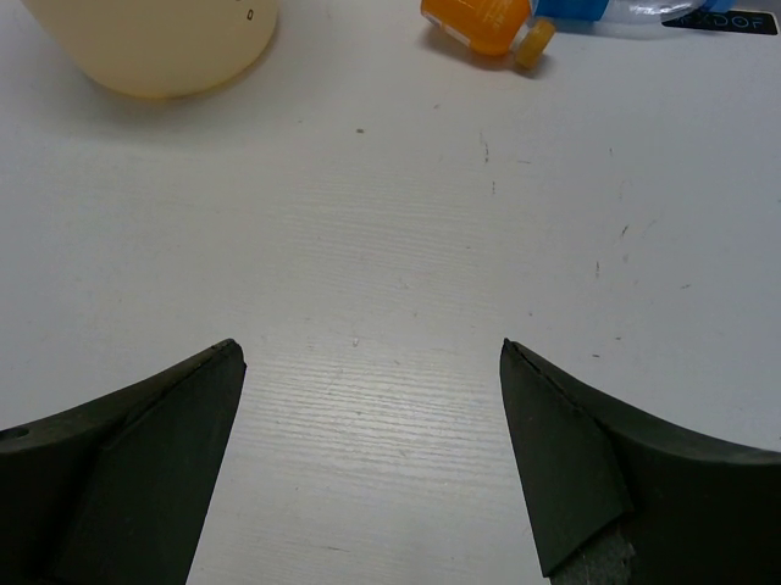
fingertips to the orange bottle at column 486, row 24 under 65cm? Yes
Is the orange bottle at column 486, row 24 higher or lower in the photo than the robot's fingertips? Higher
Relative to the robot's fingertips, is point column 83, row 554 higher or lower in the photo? Lower
